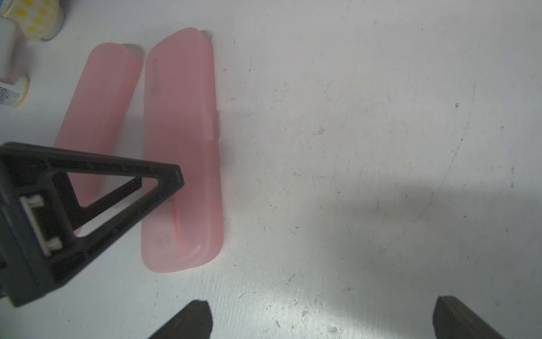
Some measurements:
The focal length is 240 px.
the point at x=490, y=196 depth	12.5 cm
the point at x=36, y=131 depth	35.9 cm
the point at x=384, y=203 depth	15.0 cm
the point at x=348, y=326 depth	14.6 cm
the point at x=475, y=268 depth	12.1 cm
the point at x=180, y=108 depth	23.8 cm
